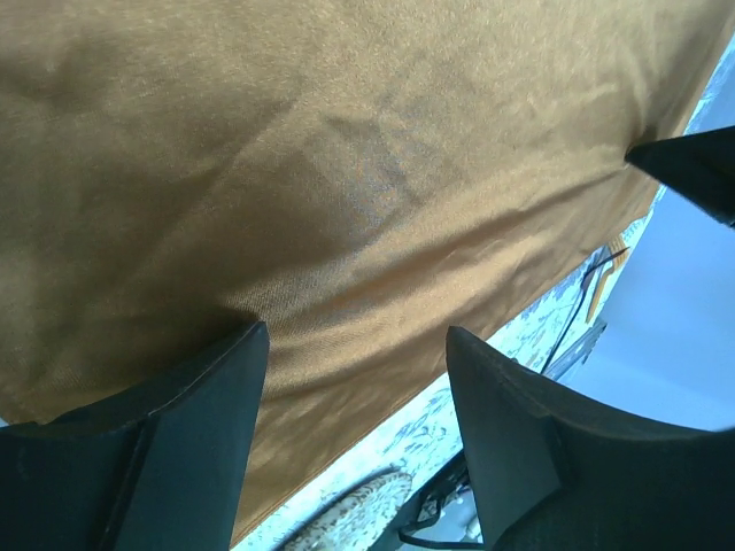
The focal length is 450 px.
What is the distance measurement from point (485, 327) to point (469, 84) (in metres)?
0.188

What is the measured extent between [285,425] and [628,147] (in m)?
0.295

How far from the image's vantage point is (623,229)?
433mm

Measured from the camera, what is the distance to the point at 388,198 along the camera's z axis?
0.532 ft

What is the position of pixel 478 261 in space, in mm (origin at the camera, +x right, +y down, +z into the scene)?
(65, -10, 244)

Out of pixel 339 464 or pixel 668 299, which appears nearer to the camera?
pixel 339 464

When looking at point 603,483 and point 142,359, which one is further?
point 142,359

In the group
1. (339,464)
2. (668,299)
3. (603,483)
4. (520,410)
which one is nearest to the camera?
(603,483)

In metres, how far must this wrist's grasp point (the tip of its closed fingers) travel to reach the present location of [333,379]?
0.063

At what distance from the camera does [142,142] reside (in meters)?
0.096

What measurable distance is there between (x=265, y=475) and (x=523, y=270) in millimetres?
203

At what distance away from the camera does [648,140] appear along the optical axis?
1.101 feet

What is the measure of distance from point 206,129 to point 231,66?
15mm

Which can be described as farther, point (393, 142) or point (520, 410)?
point (393, 142)

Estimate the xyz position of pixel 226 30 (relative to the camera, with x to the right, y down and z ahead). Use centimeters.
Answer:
(-2.8, -5.3, 9.5)

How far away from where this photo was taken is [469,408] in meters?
0.119

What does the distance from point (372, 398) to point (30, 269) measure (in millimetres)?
183

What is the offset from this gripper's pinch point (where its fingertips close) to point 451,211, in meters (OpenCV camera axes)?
(0.042, -0.048, 0.048)

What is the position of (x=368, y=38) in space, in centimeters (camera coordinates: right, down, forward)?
(0.3, -6.5, 12.0)

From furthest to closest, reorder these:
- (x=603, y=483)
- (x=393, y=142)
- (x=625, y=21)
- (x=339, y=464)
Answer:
(x=339, y=464), (x=625, y=21), (x=393, y=142), (x=603, y=483)

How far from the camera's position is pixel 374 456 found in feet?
0.976

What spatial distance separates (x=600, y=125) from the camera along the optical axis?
258 millimetres

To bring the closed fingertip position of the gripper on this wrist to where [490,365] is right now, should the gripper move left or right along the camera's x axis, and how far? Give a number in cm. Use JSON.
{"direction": "right", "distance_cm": 3.2}

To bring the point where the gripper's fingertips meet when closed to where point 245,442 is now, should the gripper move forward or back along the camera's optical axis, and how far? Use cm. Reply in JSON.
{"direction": "back", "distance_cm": 2.4}

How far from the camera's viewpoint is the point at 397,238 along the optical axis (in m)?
0.179

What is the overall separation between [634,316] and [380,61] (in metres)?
0.620

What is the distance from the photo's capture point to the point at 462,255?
0.227 m
